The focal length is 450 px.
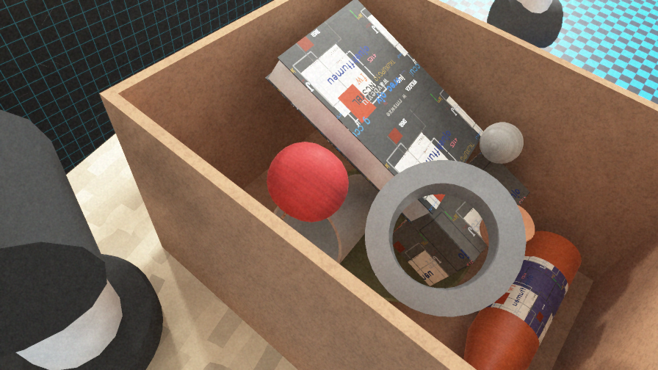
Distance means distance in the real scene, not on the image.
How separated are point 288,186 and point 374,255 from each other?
85 millimetres

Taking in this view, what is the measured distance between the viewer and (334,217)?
16.05 inches

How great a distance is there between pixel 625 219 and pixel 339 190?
0.973 ft

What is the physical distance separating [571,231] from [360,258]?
232 millimetres

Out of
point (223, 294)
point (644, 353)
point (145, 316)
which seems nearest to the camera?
point (644, 353)

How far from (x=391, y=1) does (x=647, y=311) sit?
0.357 m

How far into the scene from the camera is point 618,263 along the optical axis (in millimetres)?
470

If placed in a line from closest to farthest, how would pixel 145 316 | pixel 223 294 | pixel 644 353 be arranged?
pixel 644 353 → pixel 145 316 → pixel 223 294

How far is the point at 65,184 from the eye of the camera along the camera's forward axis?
300mm

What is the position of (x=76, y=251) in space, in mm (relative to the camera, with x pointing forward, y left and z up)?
(257, 144, -38)

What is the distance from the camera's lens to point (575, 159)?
43.9cm

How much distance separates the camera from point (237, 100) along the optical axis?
44.1cm

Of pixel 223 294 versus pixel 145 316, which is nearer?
pixel 145 316

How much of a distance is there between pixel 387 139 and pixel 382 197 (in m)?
0.072

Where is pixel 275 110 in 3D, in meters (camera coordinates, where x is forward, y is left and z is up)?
(0.508, 0.060, 0.084)

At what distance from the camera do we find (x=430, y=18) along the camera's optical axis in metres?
0.450

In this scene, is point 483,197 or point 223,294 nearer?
point 483,197

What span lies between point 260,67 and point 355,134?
0.444ft

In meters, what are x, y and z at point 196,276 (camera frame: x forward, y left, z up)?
(0.473, 0.139, -0.096)

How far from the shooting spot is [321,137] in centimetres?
61.4

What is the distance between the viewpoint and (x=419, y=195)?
36.2 centimetres

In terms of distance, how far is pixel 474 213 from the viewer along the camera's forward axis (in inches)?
16.70
